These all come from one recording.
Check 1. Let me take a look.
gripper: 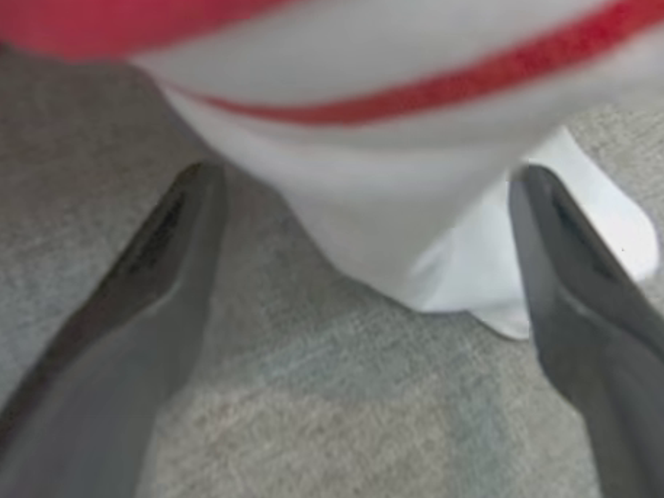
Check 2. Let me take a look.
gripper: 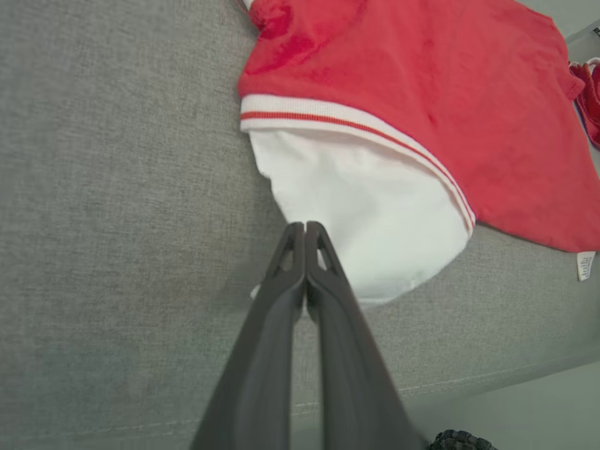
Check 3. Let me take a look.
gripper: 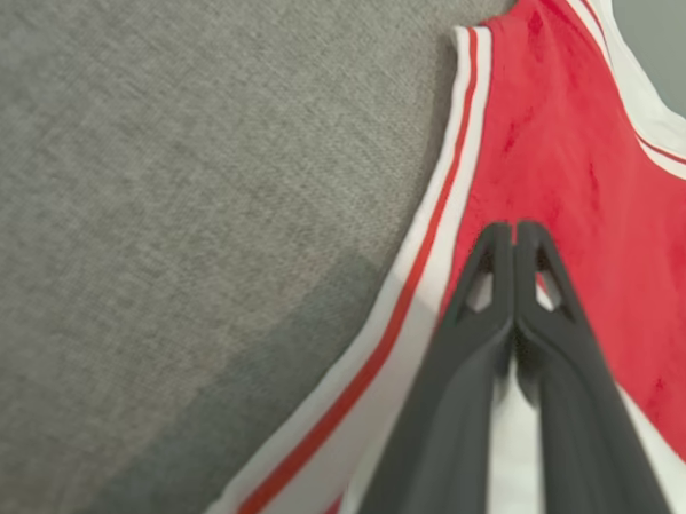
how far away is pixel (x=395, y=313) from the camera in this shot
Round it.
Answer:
~5 inches
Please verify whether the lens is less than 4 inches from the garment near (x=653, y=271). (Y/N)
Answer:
N
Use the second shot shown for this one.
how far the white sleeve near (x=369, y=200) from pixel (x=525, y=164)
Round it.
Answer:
~8 inches
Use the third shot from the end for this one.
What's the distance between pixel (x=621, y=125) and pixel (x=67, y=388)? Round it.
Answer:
~5 inches
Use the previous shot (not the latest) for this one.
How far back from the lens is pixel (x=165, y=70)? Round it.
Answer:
~5 inches
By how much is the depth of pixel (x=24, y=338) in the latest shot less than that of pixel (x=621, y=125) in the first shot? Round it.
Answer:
2 inches
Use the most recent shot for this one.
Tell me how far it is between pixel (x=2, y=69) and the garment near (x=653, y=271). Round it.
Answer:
~8 inches
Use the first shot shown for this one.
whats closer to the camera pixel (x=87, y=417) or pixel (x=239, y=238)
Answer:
pixel (x=87, y=417)
